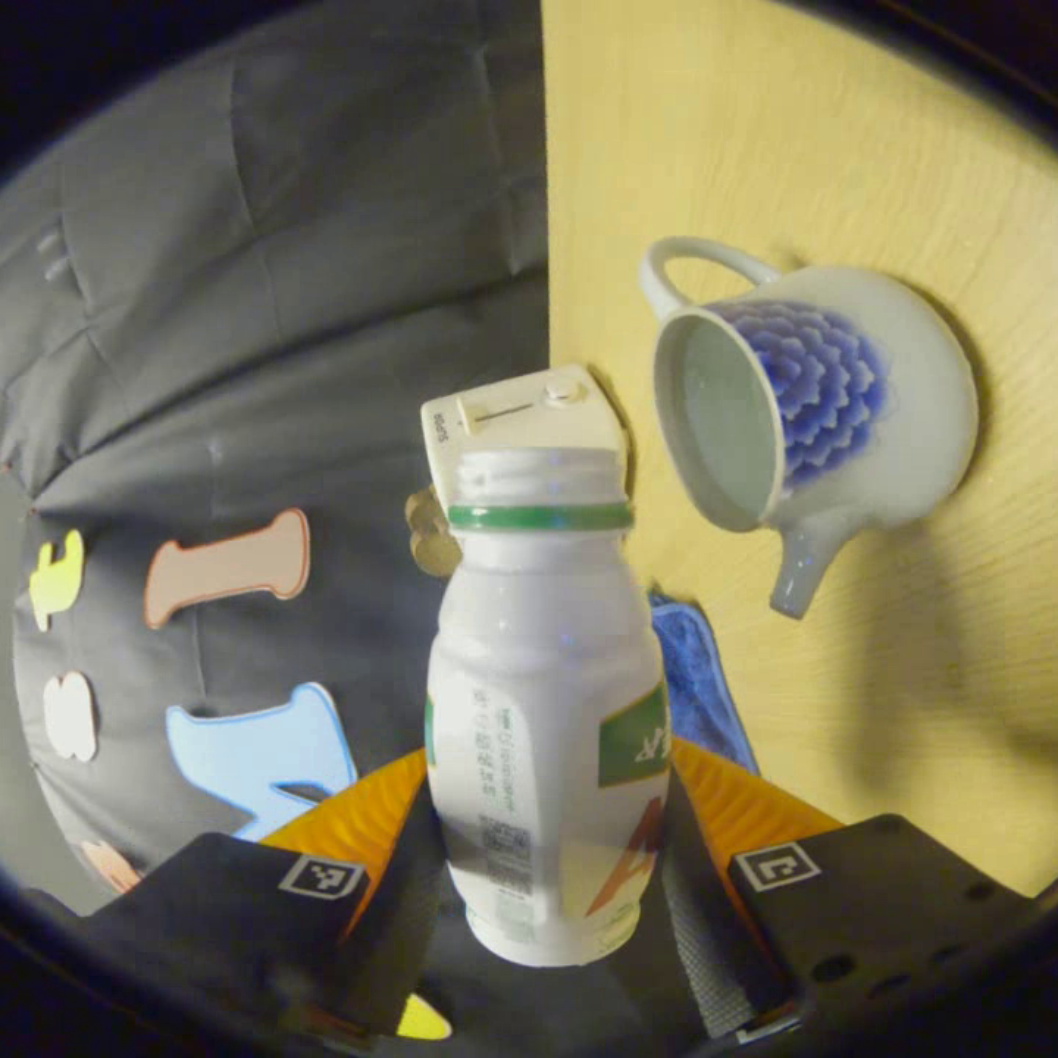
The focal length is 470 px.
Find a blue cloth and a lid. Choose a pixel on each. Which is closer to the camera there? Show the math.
Blue cloth: pixel (707, 725), depth ≈ 31.5 cm
Lid: pixel (525, 487), depth ≈ 8.9 cm
Compare the depths: 8.9 < 31.5
Closer: lid
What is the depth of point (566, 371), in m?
0.388
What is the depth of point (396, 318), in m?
0.555
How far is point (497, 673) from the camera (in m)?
0.086
